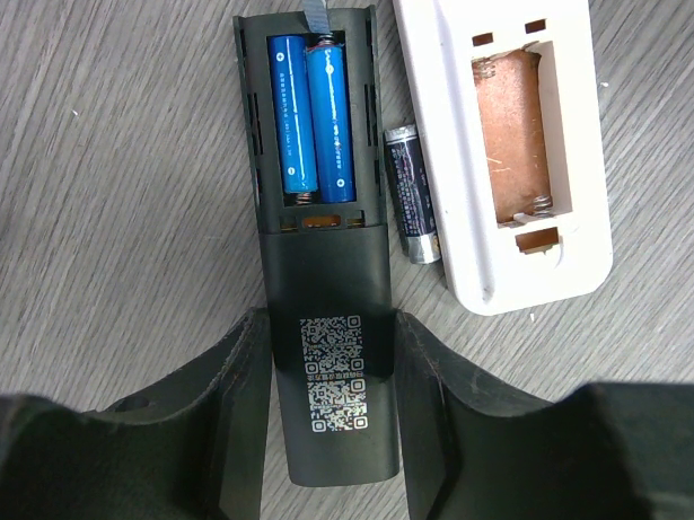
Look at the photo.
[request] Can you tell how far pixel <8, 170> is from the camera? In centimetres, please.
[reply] 13.9 centimetres
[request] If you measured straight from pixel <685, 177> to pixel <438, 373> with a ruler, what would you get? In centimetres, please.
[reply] 11.4 centimetres
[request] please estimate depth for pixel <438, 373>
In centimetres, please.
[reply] 9.0 centimetres
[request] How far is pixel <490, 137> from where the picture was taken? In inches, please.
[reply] 5.0 inches
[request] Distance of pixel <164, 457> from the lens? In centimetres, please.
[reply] 5.4 centimetres
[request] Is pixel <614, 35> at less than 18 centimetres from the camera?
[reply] yes
